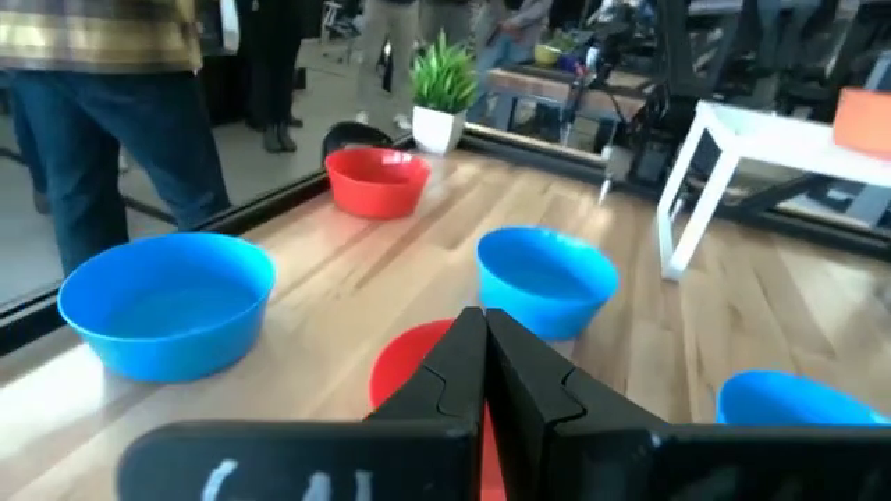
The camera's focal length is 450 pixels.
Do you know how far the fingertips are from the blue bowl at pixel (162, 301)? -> About 31.3 centimeters straight-line.
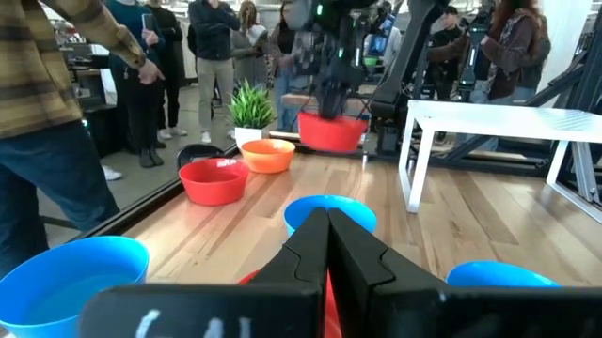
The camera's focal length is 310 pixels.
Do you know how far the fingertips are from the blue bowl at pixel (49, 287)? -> About 34.6 centimeters straight-line.
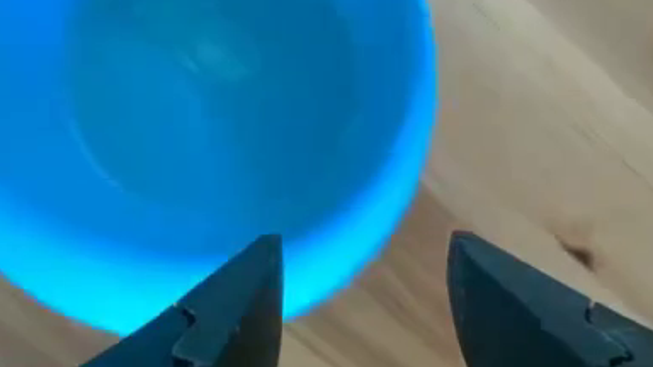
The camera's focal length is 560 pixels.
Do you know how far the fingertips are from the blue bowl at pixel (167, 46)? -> About 9.4 centimeters straight-line.
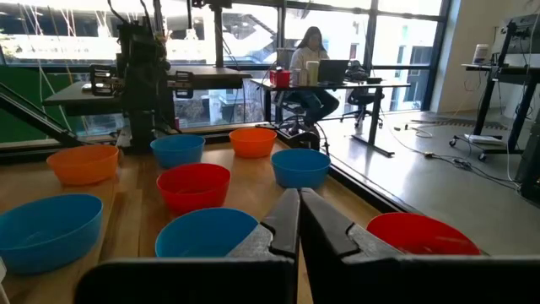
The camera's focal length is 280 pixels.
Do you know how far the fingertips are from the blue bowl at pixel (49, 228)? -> About 43.0 centimeters straight-line.
